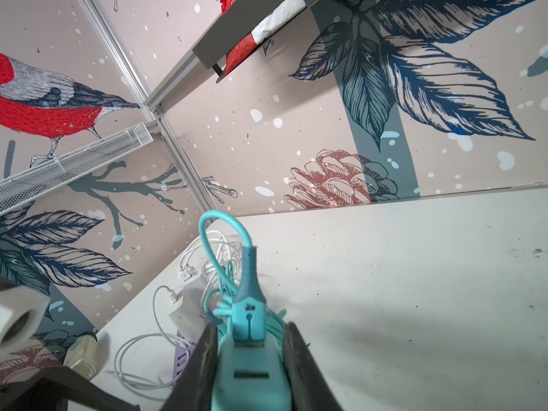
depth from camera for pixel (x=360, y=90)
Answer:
43.4 cm
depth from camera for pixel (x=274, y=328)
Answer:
14.6 cm
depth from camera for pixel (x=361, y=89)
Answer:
43.2 cm
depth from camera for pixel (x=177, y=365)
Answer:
29.9 cm
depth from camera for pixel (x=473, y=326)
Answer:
23.9 cm
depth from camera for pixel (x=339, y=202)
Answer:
56.6 cm
